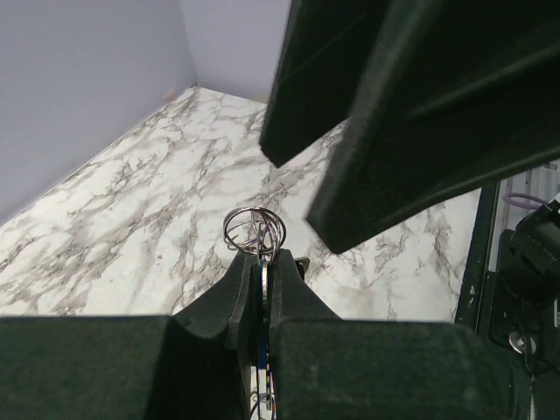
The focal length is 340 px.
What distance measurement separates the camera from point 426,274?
1.625 feet

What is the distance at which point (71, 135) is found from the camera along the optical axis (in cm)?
64.9

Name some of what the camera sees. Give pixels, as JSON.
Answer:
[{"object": "keyring", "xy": [255, 229]}]

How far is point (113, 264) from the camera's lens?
0.518 m

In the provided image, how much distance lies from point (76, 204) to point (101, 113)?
0.205m

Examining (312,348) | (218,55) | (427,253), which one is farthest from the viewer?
(218,55)

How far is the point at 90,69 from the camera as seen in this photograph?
638 mm

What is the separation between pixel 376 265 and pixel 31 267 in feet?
1.713

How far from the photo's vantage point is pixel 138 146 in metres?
0.716

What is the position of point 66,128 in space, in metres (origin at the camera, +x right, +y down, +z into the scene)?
(-0.405, -0.161, 0.637)

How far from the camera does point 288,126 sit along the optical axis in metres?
0.138

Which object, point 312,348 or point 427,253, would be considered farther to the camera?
point 427,253

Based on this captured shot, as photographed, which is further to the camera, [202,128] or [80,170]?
[202,128]

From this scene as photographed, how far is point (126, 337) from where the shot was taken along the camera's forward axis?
0.107 feet

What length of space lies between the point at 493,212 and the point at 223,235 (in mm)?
453

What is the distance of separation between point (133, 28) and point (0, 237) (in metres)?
0.465

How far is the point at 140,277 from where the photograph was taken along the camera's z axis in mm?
501

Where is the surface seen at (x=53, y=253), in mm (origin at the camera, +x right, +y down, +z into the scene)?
(-361, 62, 535)
